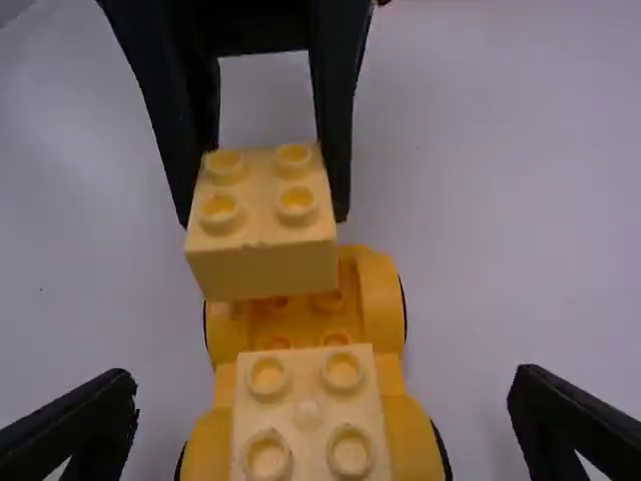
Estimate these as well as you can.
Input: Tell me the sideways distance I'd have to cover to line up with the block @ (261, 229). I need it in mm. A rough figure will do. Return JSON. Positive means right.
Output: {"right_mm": -14}
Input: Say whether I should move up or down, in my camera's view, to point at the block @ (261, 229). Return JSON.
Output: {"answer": "up"}
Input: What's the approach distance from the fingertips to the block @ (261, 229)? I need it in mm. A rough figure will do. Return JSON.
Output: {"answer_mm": 10}
